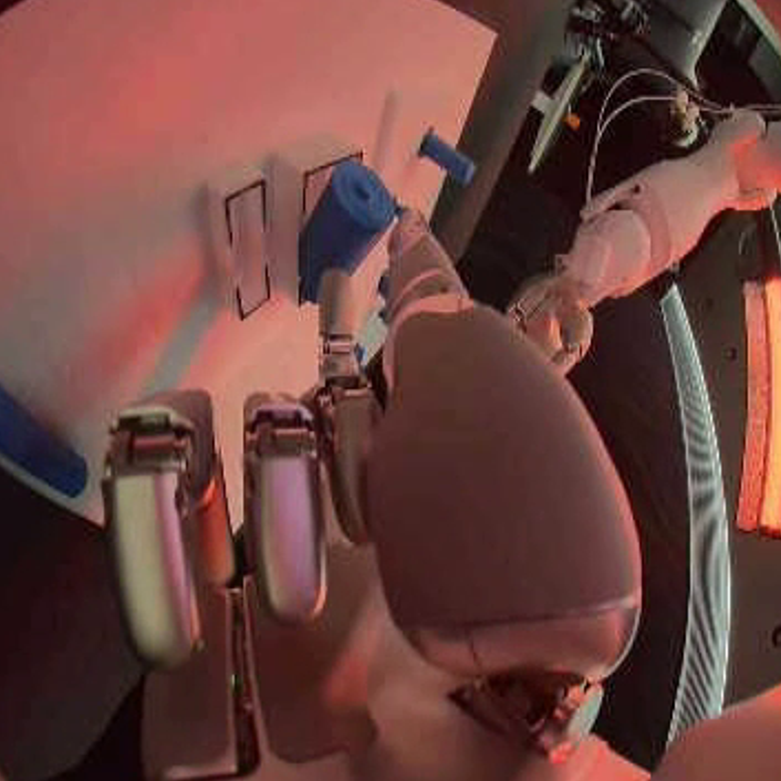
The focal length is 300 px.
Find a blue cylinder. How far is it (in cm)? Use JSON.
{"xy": [352, 211], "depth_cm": 11.4}
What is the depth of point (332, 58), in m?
0.103
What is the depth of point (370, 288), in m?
0.289
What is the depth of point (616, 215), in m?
0.300
